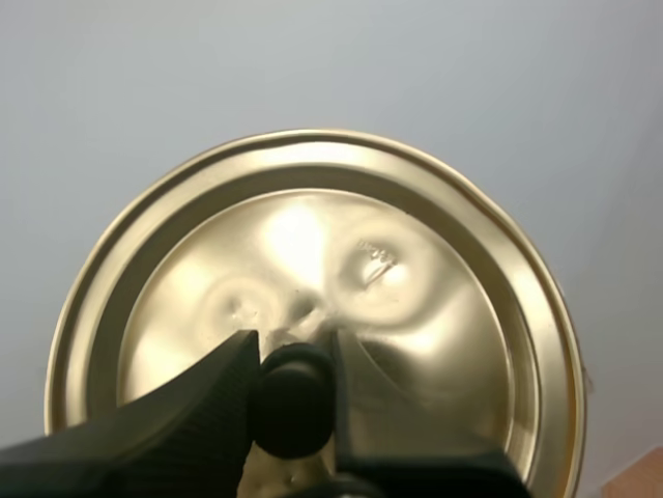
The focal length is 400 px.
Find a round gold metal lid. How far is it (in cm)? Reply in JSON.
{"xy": [288, 236], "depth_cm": 13.7}
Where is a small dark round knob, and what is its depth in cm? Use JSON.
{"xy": [291, 402], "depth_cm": 11.0}
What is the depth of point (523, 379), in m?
0.130
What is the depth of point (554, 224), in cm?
41.0
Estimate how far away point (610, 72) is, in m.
0.379
